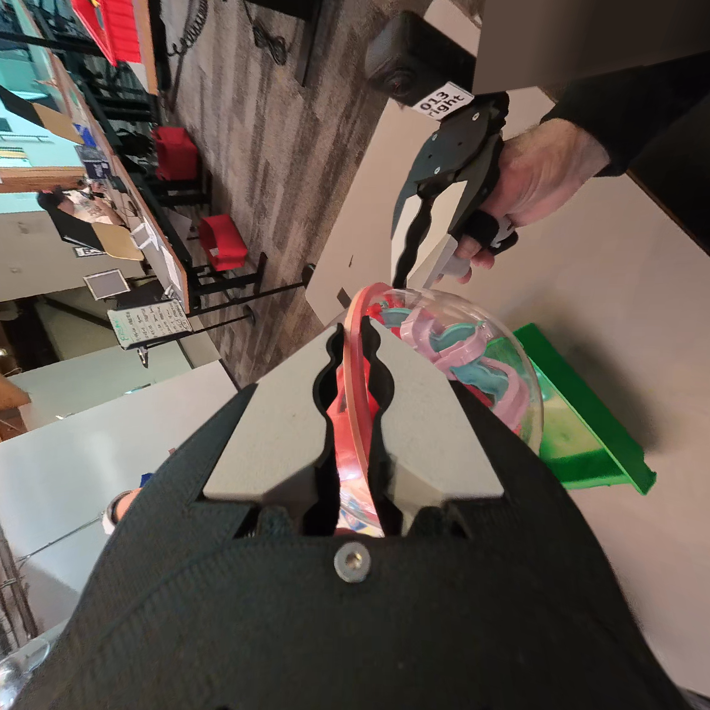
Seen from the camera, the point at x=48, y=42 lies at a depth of 2230 mm.
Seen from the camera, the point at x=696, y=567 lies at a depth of 476 mm.
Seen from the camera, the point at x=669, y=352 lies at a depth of 403 mm.
